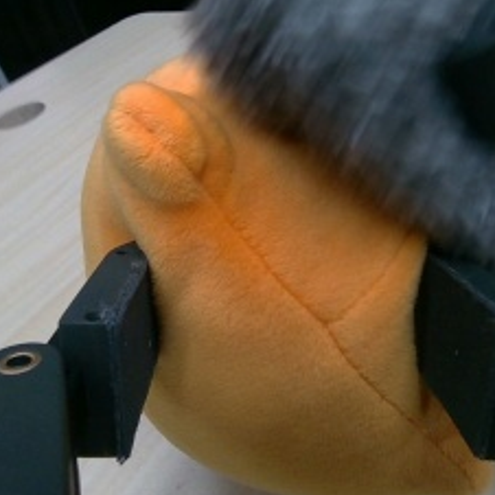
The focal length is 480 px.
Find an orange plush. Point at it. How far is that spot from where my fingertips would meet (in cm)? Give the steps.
Where the fingertips would meet: pixel (281, 272), depth ≈ 11.4 cm
Orange plush: pixel (290, 399), depth ≈ 8.3 cm
Forward = object depth - fingertip depth = 8.3 - 11.4 = -3.1 cm
Right of the fingertips ≈ -0.1 cm
Down from the fingertips ≈ 2.0 cm
Straight-line distance = √(forward² + right² + down²) = √((-3.1)² + (-0.1)² + 2.0²) = 3.7 cm
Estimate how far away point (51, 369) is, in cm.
6.2
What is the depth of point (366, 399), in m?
0.083
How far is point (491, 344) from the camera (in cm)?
6.8
